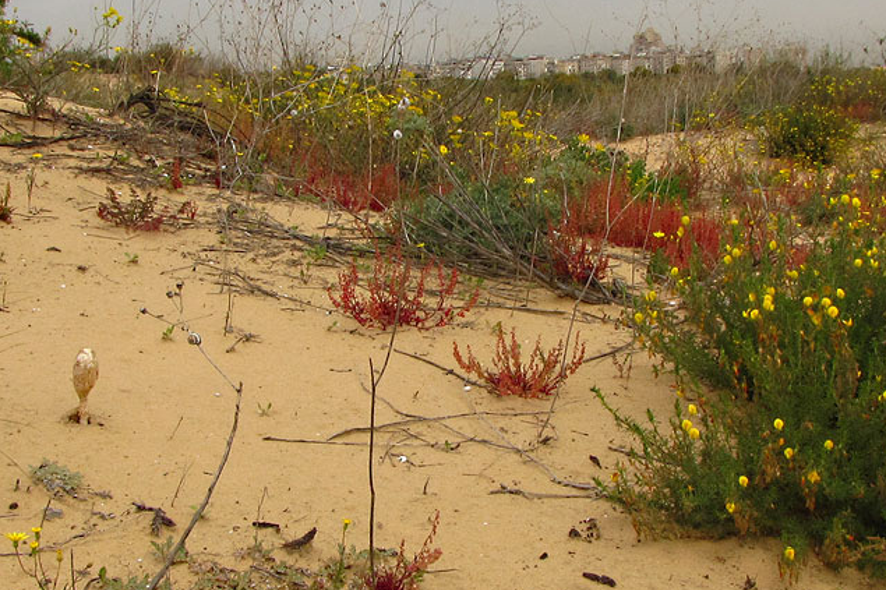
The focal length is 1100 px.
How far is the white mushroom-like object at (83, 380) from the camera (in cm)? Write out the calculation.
Endpoints: (83, 348), (83, 420)
True size ≈ 24.8 cm
Size in the image = 420 - 348 = 72 px
Depth = focal length × true size / size in the image = 1100 × 24.8 / 72 = 378.9 cm
